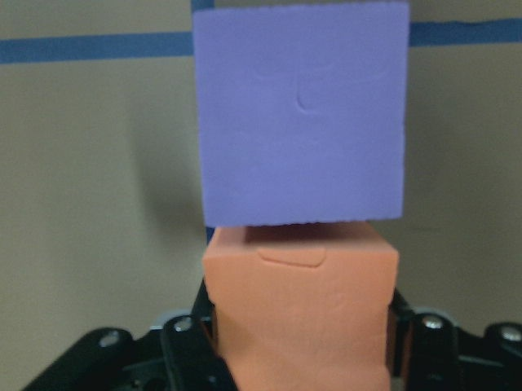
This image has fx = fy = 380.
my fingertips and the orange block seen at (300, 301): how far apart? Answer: approx. 0.038 meters
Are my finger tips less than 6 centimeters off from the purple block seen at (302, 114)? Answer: no
